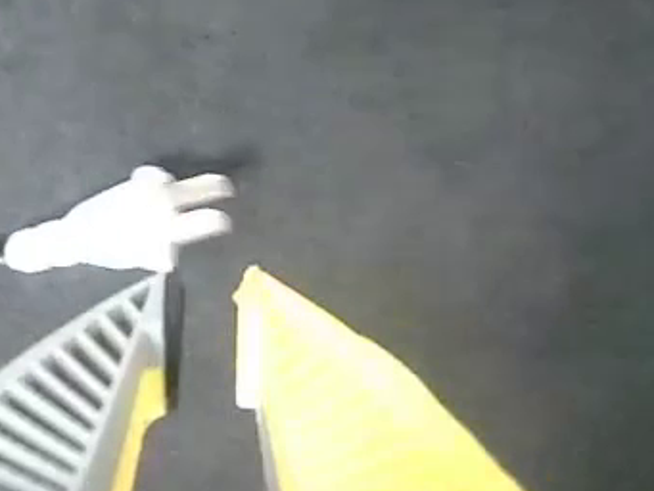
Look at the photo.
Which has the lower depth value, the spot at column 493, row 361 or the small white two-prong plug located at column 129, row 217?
Should be the small white two-prong plug located at column 129, row 217.

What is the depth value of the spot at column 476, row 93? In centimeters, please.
Around 19.7 cm.

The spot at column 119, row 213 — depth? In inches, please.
It's 7.6 in away.

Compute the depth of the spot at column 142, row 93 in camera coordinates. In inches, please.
About 7.5 in.

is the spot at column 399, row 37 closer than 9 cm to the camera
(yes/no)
no

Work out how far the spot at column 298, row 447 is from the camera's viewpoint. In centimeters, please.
It's 10.0 cm away.

